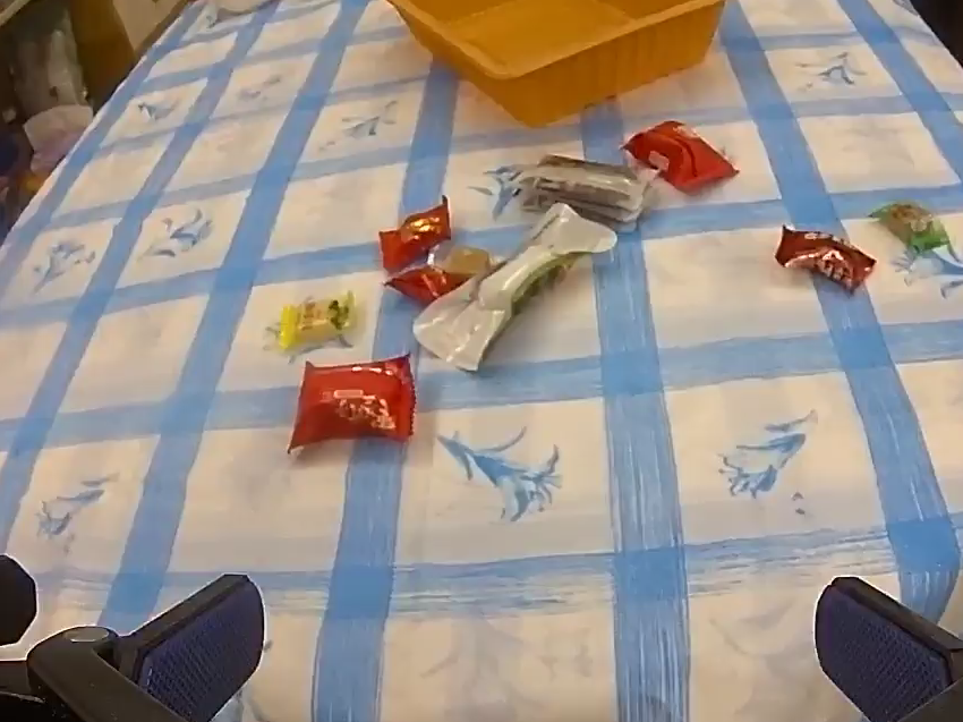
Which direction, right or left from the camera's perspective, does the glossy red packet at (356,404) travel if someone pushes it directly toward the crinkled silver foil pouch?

right

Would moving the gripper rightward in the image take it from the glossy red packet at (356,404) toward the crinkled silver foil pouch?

yes

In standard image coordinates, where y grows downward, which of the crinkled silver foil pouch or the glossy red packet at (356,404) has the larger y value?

the glossy red packet

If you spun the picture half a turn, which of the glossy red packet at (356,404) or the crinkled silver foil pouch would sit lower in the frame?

the crinkled silver foil pouch

